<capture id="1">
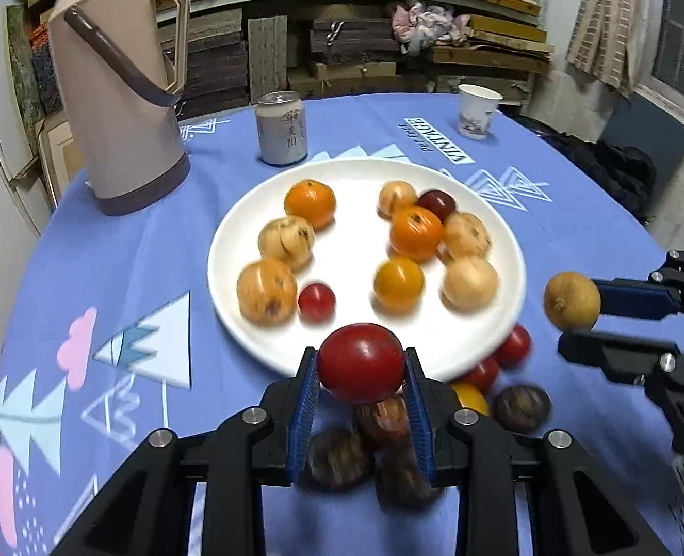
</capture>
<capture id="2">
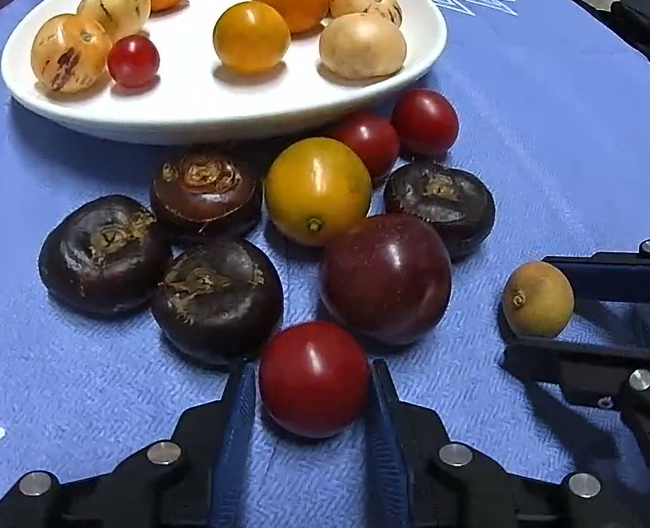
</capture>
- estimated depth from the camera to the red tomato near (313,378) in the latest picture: 10.5 centimetres
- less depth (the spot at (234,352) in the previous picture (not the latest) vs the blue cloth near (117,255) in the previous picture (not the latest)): the spot at (234,352) in the previous picture (not the latest)
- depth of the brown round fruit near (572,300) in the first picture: 10.2 centimetres
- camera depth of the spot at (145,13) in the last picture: 20.8 centimetres
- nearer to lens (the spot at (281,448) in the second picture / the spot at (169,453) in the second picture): the spot at (169,453) in the second picture
